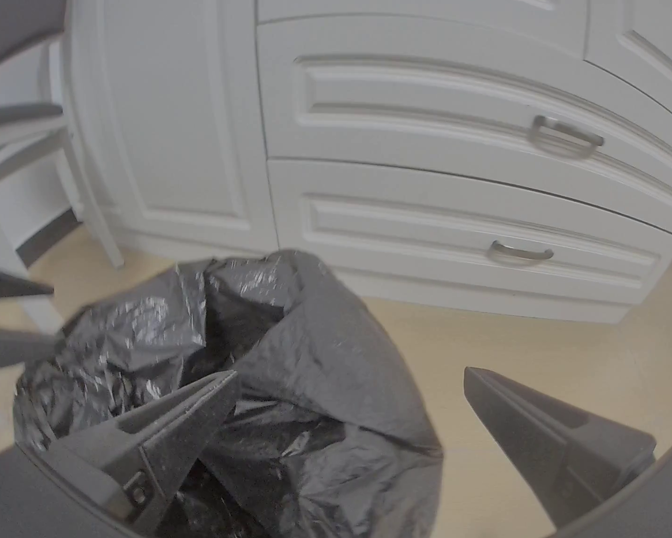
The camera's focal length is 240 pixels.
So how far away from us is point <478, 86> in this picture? About 20.3cm.
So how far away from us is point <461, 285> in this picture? About 39.8cm.
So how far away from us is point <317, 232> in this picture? About 38.9cm.
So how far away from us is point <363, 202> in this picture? About 33.5cm.
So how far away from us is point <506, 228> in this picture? About 30.2cm.
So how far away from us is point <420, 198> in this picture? About 30.8cm.
